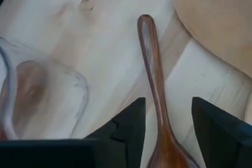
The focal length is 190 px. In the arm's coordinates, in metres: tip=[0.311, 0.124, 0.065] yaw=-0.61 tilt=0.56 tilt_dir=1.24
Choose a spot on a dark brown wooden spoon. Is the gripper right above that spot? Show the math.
Dark brown wooden spoon: at (154, 77)
Spot straight below the gripper: (177, 106)
Error right in the image ≈ -0.021 m
Error up in the image ≈ 0.028 m
Image right, in the arm's axes = (cos(yaw), sin(yaw)) = (cos(-0.61), sin(-0.61)) = (0.820, -0.573)
Image up, in the arm's axes = (-sin(yaw), cos(yaw)) = (0.573, 0.820)
Move = error right · image right + error up · image up = -0.021 · (0.820, -0.573) + 0.028 · (0.573, 0.820) = (-0.001, 0.035) m
Target = tip + move = (0.311, 0.124) + (-0.001, 0.035) = (0.310, 0.159) m
Length of the move = √((-0.001)² + 0.035²) = 0.035 m
Lined up (within 0.02 m)? 0.035 ≥ 0.02, so no
